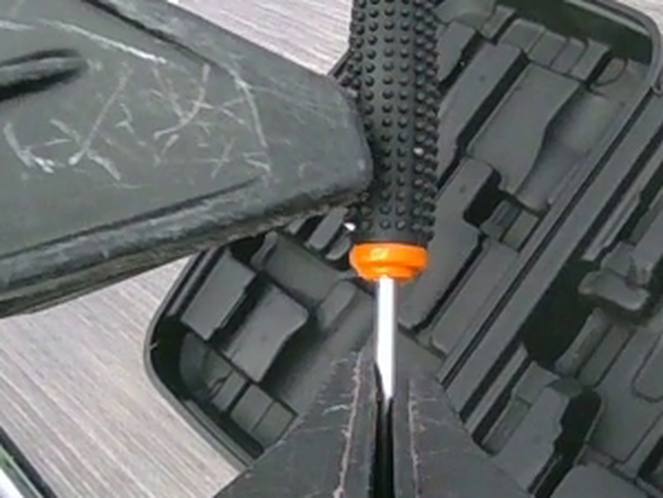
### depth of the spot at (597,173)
37.9 cm.

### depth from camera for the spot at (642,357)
34.5 cm.

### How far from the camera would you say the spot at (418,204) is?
13.0 cm.

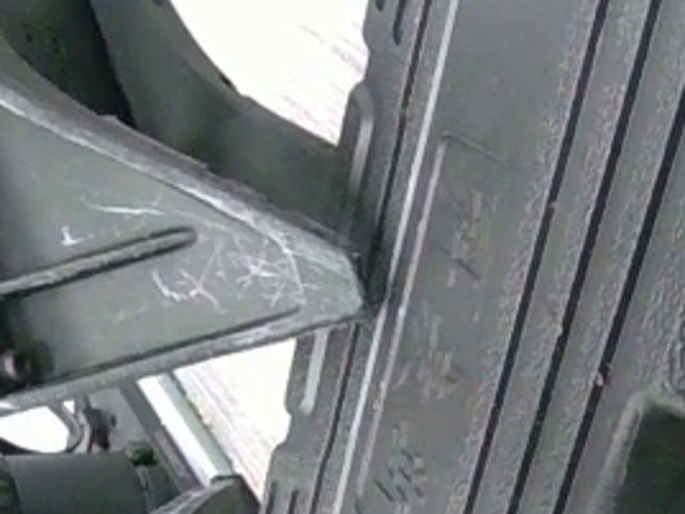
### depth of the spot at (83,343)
22.9 cm.

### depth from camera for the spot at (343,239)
21.5 cm.

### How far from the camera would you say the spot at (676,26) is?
14.5 cm.

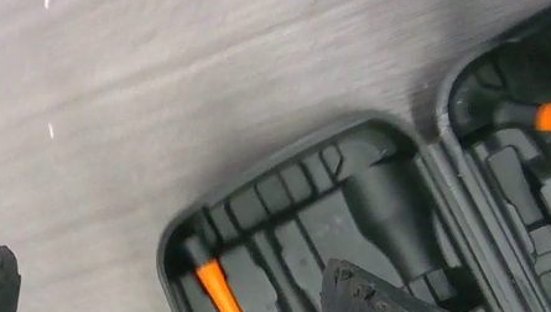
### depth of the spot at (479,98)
28.1 cm.

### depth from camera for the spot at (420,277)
28.0 cm.

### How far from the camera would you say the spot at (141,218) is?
29.7 cm.

